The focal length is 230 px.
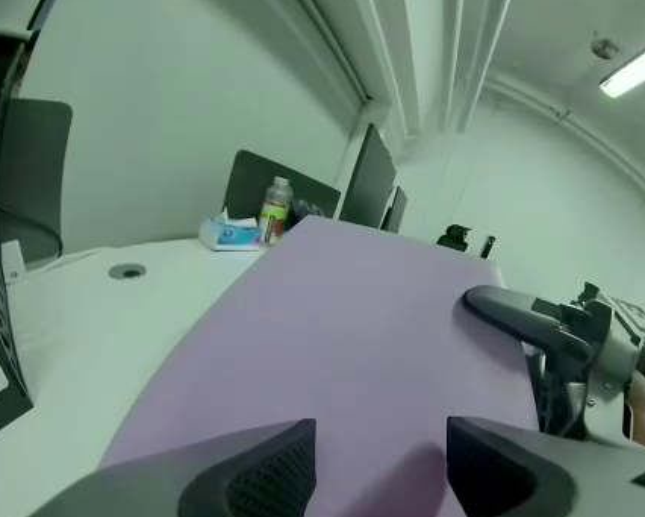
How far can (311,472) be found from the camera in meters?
0.066

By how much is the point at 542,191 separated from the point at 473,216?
3.020ft

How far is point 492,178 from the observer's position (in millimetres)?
2108

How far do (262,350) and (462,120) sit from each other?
2288 millimetres

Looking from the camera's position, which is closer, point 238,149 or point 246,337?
point 246,337

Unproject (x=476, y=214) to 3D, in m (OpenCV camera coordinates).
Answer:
(1.675, -0.570, 2.215)

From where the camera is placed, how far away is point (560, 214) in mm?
1781

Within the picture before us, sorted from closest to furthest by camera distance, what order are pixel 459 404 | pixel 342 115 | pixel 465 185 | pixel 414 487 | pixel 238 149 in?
1. pixel 414 487
2. pixel 459 404
3. pixel 238 149
4. pixel 342 115
5. pixel 465 185

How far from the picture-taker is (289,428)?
7.2 cm

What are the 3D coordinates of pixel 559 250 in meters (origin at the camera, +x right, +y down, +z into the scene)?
(2.702, -0.249, 1.804)

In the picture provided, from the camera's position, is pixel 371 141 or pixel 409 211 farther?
pixel 409 211

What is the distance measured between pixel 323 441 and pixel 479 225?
2.784 m

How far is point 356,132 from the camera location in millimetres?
1702

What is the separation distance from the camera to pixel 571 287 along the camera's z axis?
1736mm

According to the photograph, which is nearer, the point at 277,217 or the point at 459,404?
the point at 459,404

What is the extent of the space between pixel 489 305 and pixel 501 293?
1.7 centimetres

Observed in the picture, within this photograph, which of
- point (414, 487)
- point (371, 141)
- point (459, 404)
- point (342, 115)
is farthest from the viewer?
point (342, 115)

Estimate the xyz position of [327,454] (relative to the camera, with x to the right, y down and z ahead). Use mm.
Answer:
(-2, 83, 78)

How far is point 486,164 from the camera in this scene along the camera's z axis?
2124mm

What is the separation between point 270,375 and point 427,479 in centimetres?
9.1

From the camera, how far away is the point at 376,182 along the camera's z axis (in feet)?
2.744

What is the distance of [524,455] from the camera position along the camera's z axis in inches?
1.17

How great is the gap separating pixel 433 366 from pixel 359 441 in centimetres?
5.5
